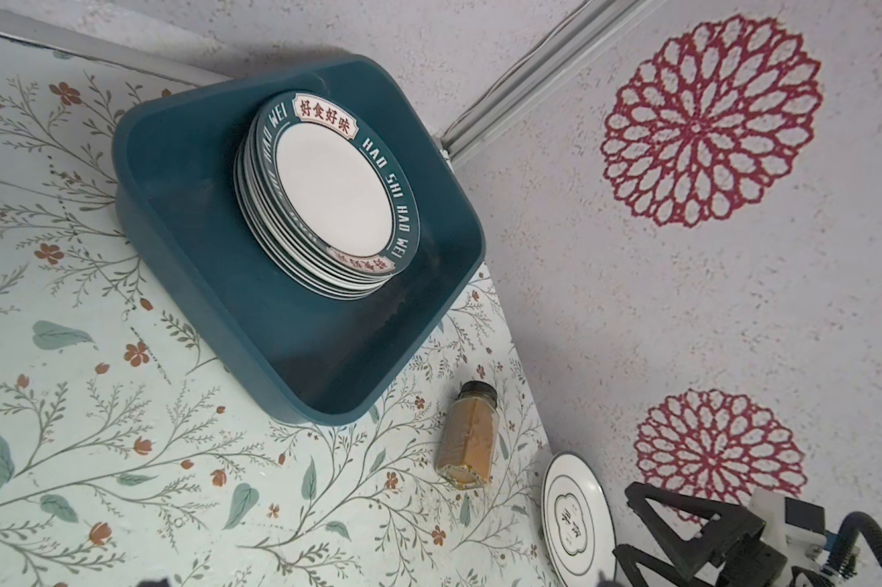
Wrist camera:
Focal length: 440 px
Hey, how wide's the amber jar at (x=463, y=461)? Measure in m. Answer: Roughly 0.054m
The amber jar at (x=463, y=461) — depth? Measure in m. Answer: Roughly 0.439m
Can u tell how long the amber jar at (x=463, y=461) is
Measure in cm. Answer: Roughly 11.2cm
